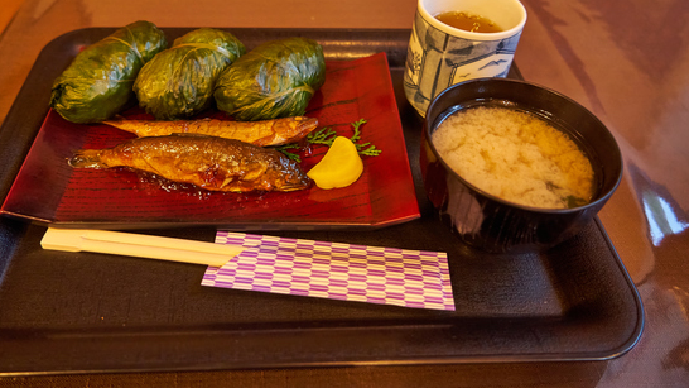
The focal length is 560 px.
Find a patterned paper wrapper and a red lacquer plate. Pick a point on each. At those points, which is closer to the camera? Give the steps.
Patterned paper wrapper: at (336, 272), depth ~ 27.9 cm
Red lacquer plate: at (227, 209), depth ~ 30.7 cm
Compare the depths: 27.9 < 30.7
Answer: patterned paper wrapper
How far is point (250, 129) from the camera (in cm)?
34.5
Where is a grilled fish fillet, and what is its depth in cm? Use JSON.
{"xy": [201, 162], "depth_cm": 32.0}
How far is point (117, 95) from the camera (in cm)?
35.5
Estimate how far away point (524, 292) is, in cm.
27.7
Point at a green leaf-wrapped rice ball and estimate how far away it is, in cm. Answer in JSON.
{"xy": [106, 73], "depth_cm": 35.0}
